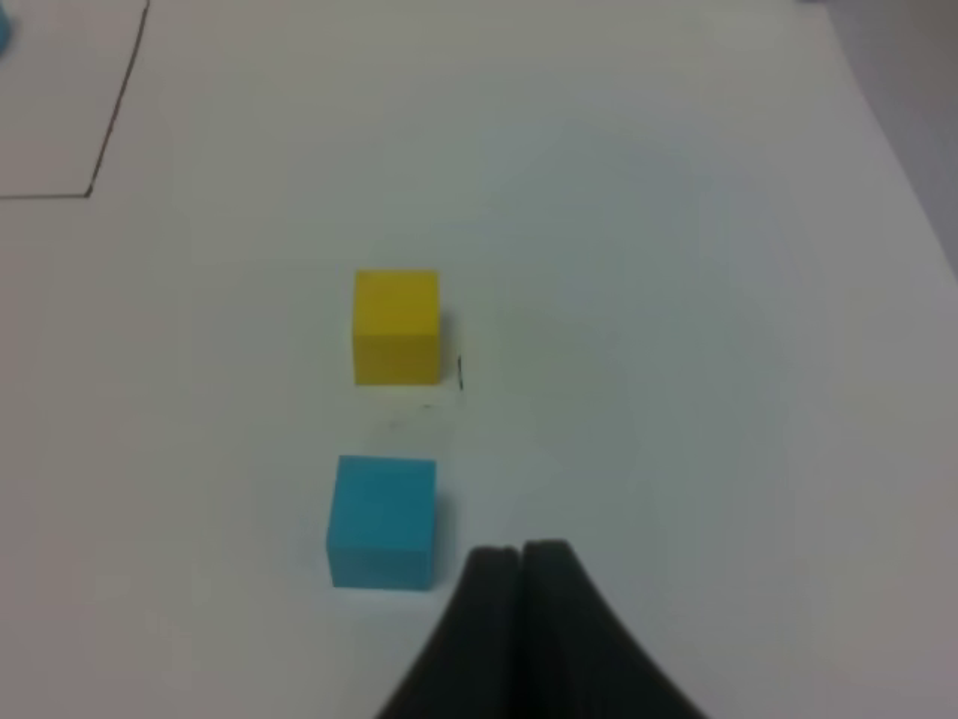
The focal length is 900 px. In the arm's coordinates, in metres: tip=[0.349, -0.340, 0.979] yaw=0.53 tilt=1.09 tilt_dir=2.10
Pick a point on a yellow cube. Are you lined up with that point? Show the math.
Yellow cube: at (397, 300)
Where the gripper would land, going straight down: below the image
Offset right in the image ≈ -0.039 m
Offset up in the image ≈ 0.240 m
Image right, in the arm's axes = (cos(yaw), sin(yaw)) = (cos(0.53), sin(0.53)) = (0.863, 0.506)
Image up, in the arm's axes = (-sin(yaw), cos(yaw)) = (-0.506, 0.863)
Move = offset right × image right + offset up × image up = -0.039 × (0.863, 0.506) + 0.240 × (-0.506, 0.863) = (-0.155, 0.187) m
Target = tip + move = (0.349, -0.340) + (-0.155, 0.187) = (0.194, -0.153) m
Distance to move = √((-0.155)² + 0.187²) = 0.243 m
Lined up (within 0.02 m)? 0.243 ≥ 0.02, so no
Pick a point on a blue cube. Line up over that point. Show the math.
Blue cube: at (380, 532)
Where the gripper would land, going straight down: below the image
Offset right in the image ≈ -0.040 m
Offset up in the image ≈ 0.121 m
Image right, in the arm's axes = (cos(yaw), sin(yaw)) = (cos(0.53), sin(0.53)) = (0.863, 0.506)
Image up, in the arm's axes = (-sin(yaw), cos(yaw)) = (-0.506, 0.863)
Move = offset right × image right + offset up × image up = -0.040 × (0.863, 0.506) + 0.121 × (-0.506, 0.863) = (-0.096, 0.084) m
Target = tip + move = (0.349, -0.340) + (-0.096, 0.084) = (0.253, -0.256) m
Distance to move = √((-0.096)² + 0.084²) = 0.128 m
Lined up before moving (within 0.02 m)? 0.128 ≥ 0.02, so no
